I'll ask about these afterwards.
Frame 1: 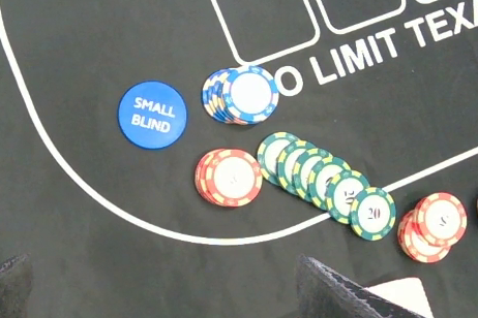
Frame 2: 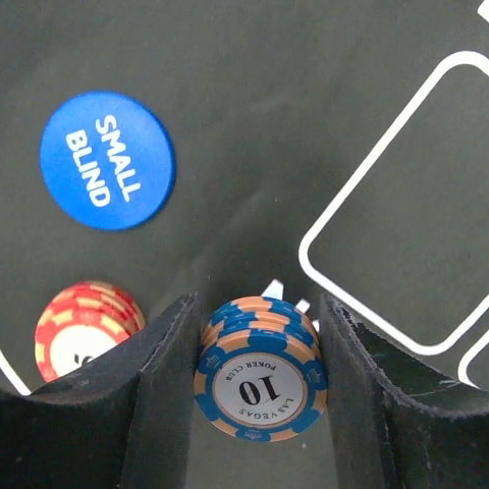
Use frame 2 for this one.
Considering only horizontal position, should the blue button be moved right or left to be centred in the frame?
right

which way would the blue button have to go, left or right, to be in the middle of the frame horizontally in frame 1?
right

